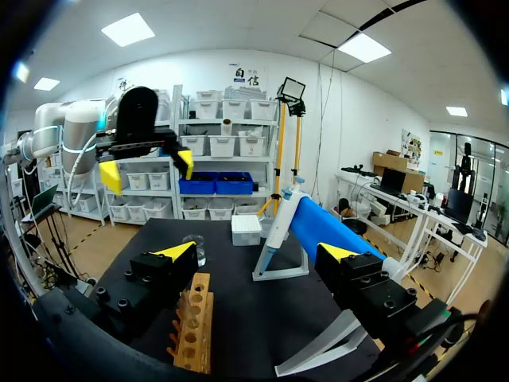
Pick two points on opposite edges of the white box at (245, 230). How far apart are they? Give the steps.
Real span ≈ 10.6 cm
Edges: (231, 230), (262, 230)
Apparent span = 262 - 231 = 31 px
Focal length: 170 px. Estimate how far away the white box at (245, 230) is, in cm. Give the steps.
Distance = focal length · real span / apparent span = 170 · 10.6 / 31 = 58.1 cm
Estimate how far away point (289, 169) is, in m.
2.463
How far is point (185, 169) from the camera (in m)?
0.197
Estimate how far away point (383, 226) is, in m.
2.207
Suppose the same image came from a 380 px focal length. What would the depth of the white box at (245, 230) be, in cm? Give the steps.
Distance = focal length · real span / apparent span = 380 · 10.6 / 31 = 129.9 cm
